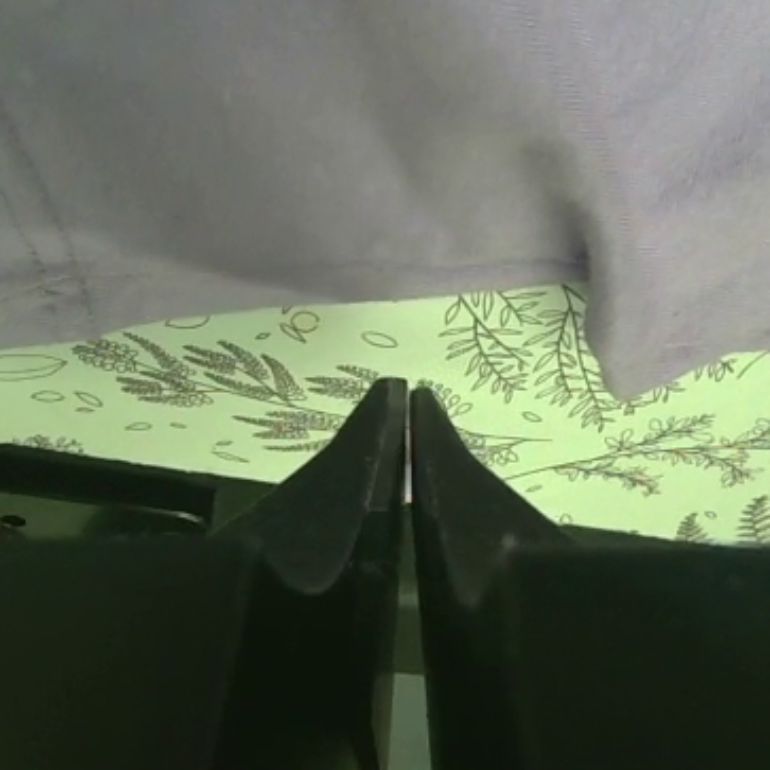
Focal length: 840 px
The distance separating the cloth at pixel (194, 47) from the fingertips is 6.8 cm.
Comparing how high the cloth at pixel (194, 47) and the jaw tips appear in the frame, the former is higher.
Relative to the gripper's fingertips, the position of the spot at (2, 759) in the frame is lower.
